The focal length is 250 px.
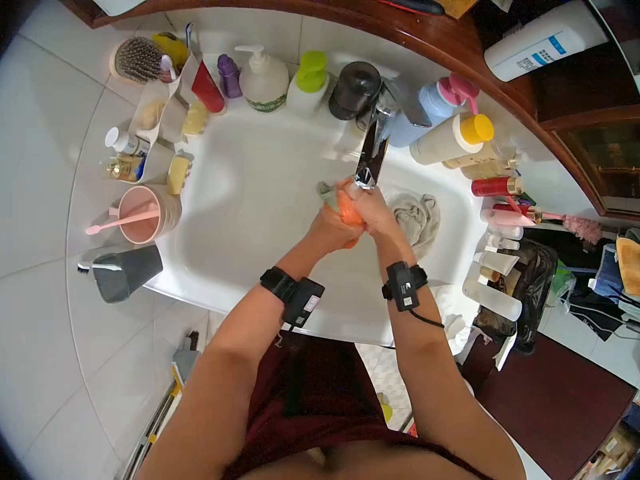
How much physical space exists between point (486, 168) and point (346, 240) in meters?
0.32

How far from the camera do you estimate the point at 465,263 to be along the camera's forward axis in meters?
0.50

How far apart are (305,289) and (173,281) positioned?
1.004ft

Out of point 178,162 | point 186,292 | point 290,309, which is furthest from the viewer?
point 186,292

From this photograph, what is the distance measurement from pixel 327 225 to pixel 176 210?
0.888 ft

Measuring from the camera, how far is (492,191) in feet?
1.37

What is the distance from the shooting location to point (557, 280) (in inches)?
22.11

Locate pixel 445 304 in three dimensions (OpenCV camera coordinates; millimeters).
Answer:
(291, 149, 509)

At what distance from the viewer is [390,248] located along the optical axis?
0.39 metres

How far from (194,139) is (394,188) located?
1.542 ft

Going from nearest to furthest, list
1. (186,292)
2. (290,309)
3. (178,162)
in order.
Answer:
(290,309), (178,162), (186,292)

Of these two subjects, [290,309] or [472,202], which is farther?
[472,202]

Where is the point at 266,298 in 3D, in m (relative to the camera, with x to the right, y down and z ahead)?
(-0.077, 0.083, 0.342)

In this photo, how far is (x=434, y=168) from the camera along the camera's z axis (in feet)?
1.58

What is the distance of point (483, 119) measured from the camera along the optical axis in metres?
0.27

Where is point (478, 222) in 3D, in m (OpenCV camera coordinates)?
(0.369, -0.043, 0.488)

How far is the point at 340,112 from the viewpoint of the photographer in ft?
1.28

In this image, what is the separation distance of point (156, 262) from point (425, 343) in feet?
1.61

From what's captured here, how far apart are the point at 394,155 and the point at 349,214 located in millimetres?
193

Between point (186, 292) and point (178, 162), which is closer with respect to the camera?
point (178, 162)

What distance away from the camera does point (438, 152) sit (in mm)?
377

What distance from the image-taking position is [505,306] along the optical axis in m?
0.36
